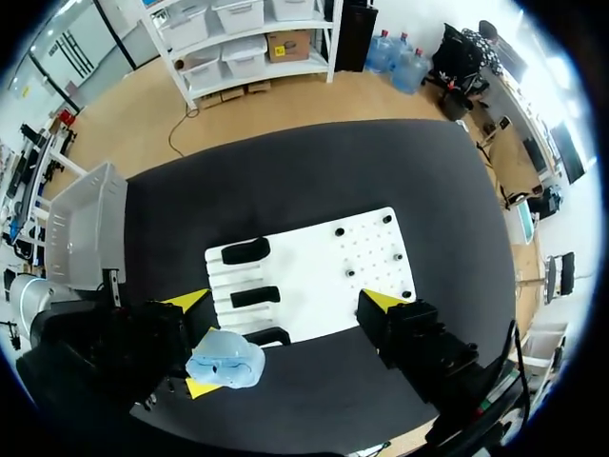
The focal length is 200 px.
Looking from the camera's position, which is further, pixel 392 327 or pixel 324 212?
pixel 324 212

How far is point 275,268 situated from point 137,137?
1906 mm

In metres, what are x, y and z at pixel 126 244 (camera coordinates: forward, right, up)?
(0.290, -0.323, -0.043)

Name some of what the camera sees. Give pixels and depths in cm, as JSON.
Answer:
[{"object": "case", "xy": [225, 358], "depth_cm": 8.8}]

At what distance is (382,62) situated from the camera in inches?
49.39

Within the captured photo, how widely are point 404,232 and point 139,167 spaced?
5.690 feet

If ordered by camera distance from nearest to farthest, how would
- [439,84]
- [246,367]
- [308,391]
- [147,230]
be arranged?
[246,367]
[308,391]
[147,230]
[439,84]

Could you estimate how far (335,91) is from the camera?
1316 millimetres

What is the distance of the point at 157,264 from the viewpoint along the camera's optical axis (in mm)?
282

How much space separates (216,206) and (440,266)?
38.8cm

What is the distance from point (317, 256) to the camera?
0.904ft

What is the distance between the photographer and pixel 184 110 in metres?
1.33

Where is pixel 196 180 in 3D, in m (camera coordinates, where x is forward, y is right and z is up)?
(0.319, -0.168, 0.073)

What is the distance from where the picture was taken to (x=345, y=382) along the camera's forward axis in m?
0.23

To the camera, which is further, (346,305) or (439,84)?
(439,84)

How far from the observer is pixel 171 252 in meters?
0.29

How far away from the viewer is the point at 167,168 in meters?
0.33

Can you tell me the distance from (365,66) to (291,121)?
1032mm
